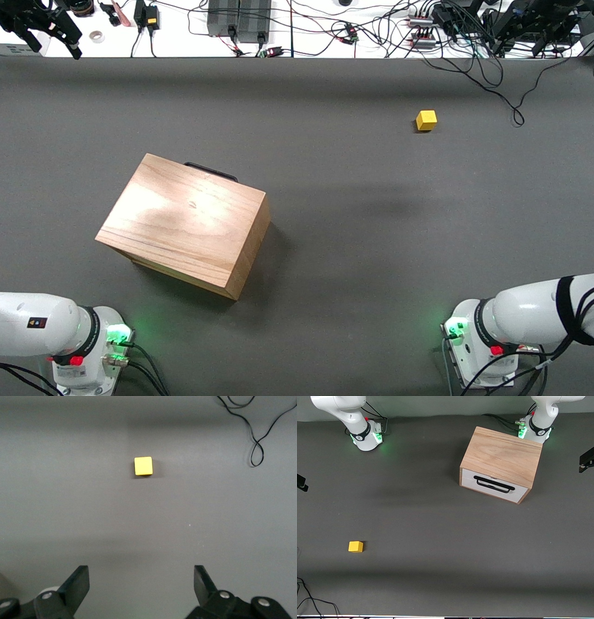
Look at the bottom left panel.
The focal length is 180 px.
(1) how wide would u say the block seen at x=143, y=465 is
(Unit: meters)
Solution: It measures about 0.056 meters.
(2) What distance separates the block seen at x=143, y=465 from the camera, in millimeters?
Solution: The block seen at x=143, y=465 sits about 524 millimeters away.
